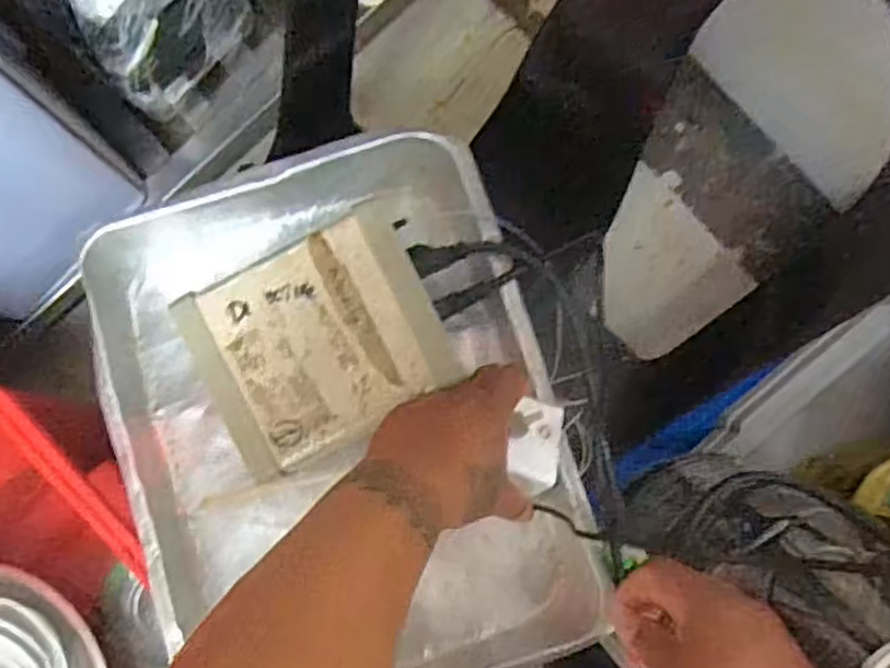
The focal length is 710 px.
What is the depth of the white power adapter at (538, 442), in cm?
48.0
